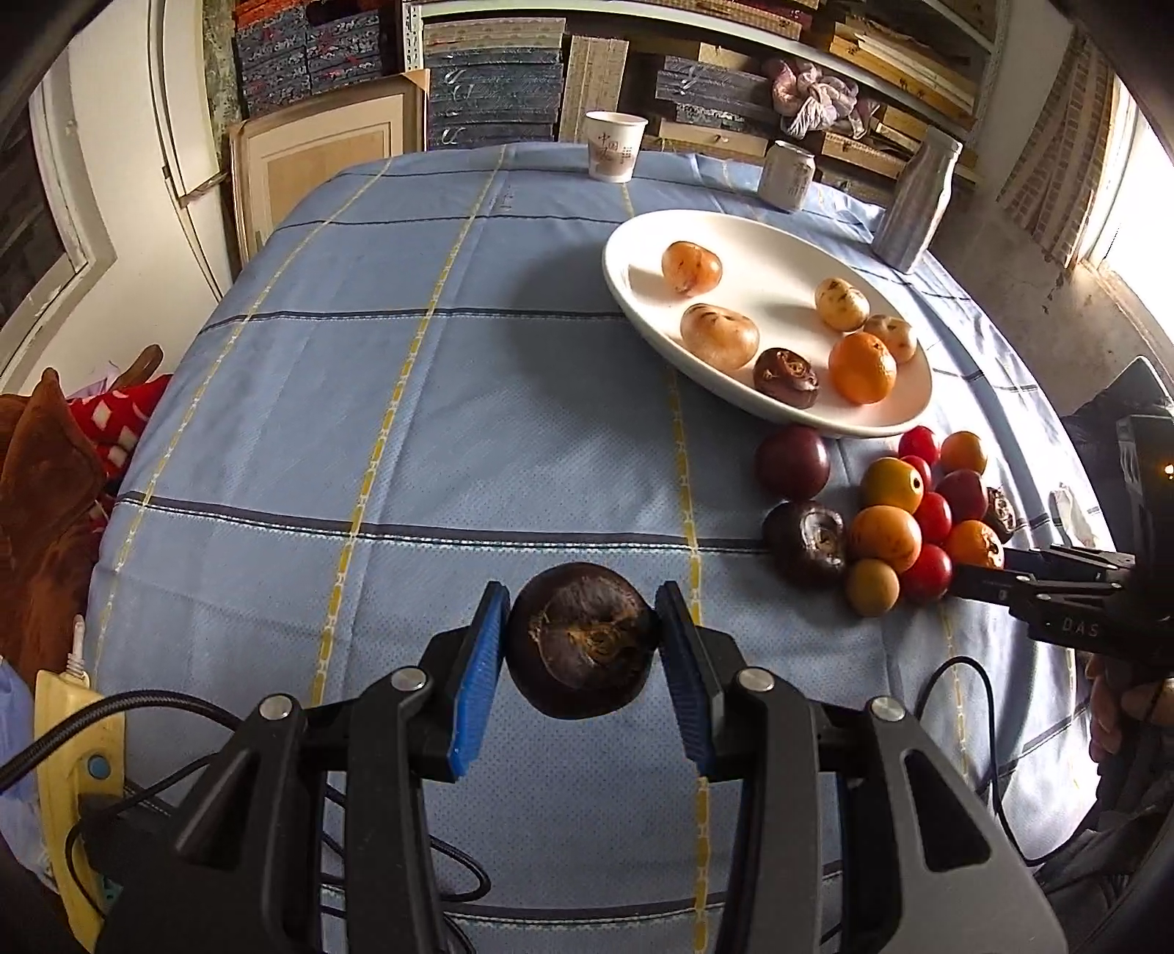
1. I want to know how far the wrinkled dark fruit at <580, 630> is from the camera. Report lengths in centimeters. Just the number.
10.7
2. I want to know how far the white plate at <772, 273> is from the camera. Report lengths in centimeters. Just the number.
33.7
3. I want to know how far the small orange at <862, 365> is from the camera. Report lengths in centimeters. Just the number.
22.9
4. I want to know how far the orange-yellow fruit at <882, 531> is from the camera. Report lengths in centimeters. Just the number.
17.8
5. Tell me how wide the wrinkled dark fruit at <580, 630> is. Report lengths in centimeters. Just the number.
3.8
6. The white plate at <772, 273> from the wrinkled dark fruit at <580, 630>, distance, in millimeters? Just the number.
359
